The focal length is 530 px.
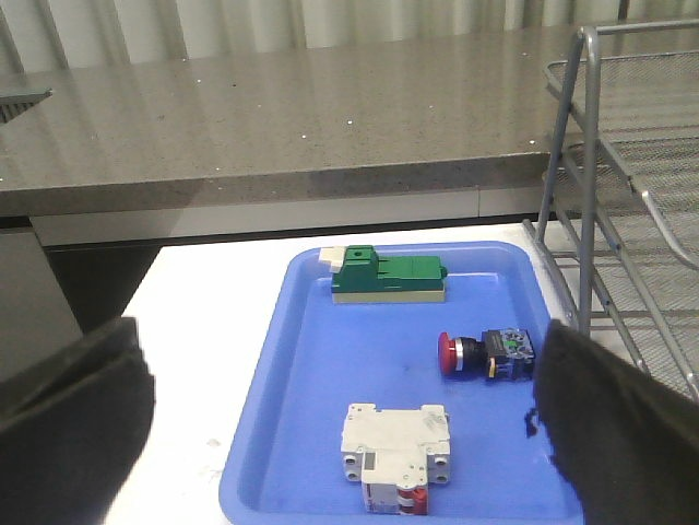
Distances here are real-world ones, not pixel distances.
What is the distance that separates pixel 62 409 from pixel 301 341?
46.3 centimetres

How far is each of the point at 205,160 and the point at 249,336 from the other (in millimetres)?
271

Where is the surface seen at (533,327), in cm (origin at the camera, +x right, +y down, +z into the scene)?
(16.4, 8.0, 48.3)

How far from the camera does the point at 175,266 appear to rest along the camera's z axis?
2.200ft

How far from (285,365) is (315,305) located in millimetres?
97

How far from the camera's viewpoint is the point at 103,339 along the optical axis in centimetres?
8.1

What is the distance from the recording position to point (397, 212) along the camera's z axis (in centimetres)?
68.6

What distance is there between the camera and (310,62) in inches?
42.37

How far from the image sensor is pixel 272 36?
119.5 cm

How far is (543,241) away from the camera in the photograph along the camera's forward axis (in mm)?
601

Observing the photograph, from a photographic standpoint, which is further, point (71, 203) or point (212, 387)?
point (71, 203)

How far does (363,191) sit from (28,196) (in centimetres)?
42.4

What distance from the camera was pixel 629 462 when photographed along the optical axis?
7.4cm

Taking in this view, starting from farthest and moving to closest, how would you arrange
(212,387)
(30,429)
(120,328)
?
(212,387), (120,328), (30,429)

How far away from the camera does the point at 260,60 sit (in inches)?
44.67

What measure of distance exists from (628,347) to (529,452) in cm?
10.6

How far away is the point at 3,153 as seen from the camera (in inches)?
31.42

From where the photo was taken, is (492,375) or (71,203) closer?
(492,375)

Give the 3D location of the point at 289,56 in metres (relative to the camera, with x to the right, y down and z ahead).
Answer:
(-0.129, -0.387, 1.146)

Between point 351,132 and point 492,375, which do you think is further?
point 351,132

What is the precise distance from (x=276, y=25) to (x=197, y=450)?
983 millimetres

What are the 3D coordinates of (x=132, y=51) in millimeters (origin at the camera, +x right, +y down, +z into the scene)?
(-493, -421, 1223)

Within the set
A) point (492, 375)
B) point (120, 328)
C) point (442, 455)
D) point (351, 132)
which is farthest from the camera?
point (351, 132)
